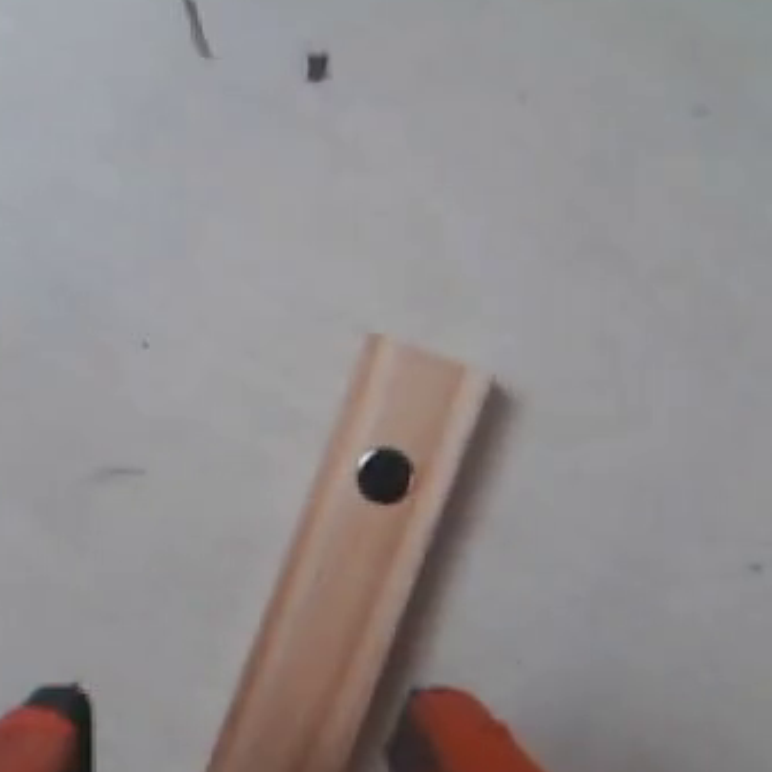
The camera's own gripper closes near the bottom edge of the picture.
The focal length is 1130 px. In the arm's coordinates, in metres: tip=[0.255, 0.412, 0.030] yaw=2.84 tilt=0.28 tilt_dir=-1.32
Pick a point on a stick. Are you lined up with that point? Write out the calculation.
Stick: pixel (334, 632)
Going straight down, the gripper lands at: (280, 688)
Offset right in the picture ~ 0.007 m
Offset up in the picture ~ 0.007 m
Picture right, in the arm's axes = (cos(yaw), sin(yaw)) = (cos(2.84), sin(2.84)) = (-0.955, 0.297)
Picture up, in the arm's axes = (-sin(yaw), cos(yaw)) = (-0.297, -0.955)
Move = offset right * picture right + offset up * picture up = 0.007 * (-0.955, 0.297) + 0.007 * (-0.297, -0.955) = (-0.009, -0.005) m
Goal = tip + move = (0.255, 0.412) + (-0.009, -0.005) = (0.246, 0.407) m
Distance to move = sqrt((-0.009)**2 + (-0.005)**2) = 0.010 m
Lined up (within 0.02 m)? 0.010 < 0.02, so yes
